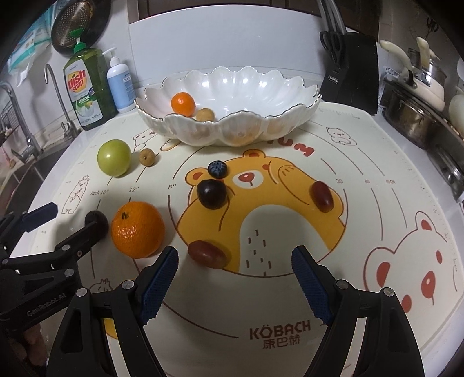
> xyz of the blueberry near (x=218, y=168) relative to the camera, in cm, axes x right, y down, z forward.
-1.7, -3.2, 18.4
